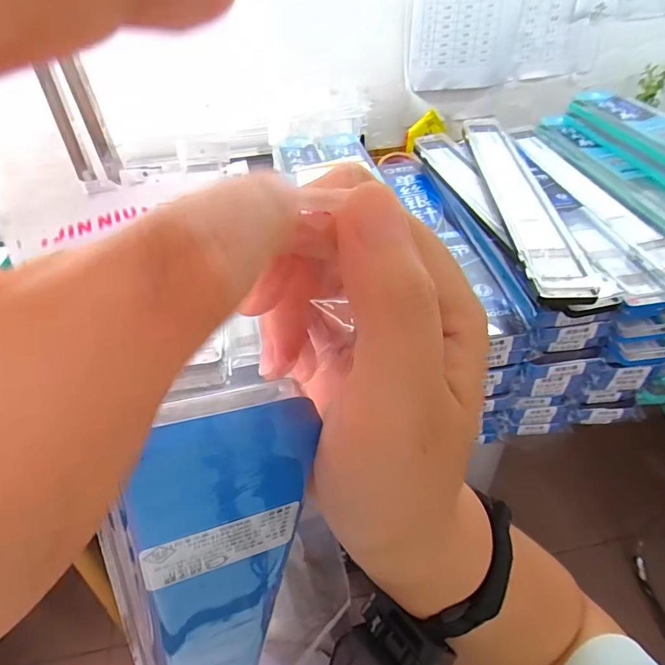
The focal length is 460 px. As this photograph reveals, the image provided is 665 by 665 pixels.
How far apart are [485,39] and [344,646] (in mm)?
961

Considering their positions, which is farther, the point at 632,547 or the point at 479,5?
the point at 632,547

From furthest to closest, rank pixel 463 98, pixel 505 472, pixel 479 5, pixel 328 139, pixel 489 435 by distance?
pixel 505 472, pixel 463 98, pixel 479 5, pixel 328 139, pixel 489 435

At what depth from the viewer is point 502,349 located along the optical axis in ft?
1.516

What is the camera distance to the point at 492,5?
80.1cm

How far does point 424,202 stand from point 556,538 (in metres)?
1.089

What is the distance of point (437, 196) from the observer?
64.9 centimetres

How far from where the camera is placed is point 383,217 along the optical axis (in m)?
0.098

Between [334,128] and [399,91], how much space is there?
24.8 cm

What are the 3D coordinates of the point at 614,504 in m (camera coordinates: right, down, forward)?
(0.702, 0.428, 1.139)

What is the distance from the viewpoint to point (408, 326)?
0.325ft

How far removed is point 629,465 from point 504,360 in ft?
2.938

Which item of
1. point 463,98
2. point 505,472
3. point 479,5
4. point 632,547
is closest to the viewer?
point 479,5

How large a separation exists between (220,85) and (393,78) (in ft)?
1.052

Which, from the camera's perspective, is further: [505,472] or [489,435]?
[505,472]

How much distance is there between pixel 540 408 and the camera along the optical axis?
543 millimetres

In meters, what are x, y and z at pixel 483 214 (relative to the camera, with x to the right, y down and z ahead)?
(0.187, -0.147, 0.568)

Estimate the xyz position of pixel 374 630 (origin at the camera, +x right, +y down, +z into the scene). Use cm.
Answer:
(1.7, 12.4, 19.1)

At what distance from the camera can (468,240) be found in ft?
1.861

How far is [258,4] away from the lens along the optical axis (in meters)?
0.789

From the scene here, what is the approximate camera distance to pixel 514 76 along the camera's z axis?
2.889ft

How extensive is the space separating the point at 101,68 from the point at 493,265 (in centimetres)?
72.6
